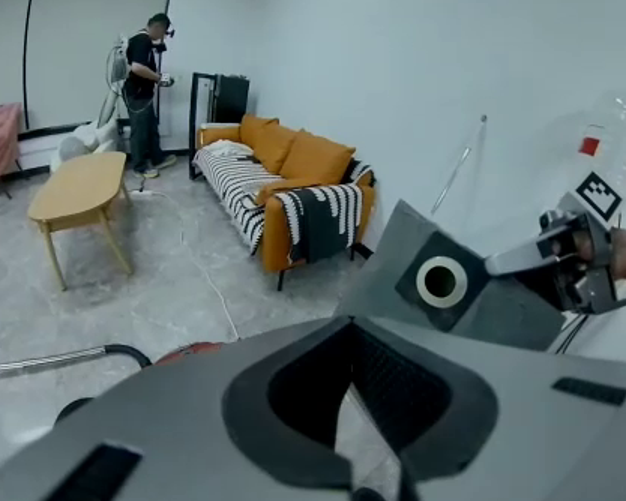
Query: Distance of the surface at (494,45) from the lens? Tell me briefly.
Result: The surface at (494,45) sits 0.54 m from the camera.
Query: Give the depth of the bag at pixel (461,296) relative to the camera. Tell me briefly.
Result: The bag at pixel (461,296) is at a depth of 0.21 m.
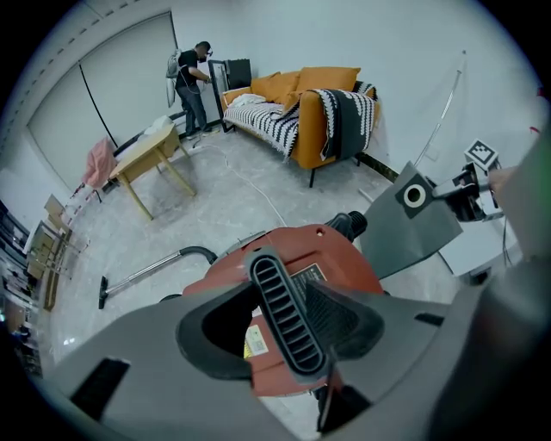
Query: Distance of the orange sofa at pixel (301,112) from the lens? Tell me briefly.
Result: The orange sofa at pixel (301,112) sits 0.48 m from the camera.
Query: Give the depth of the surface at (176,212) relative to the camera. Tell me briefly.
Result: The surface at (176,212) is at a depth of 0.81 m.
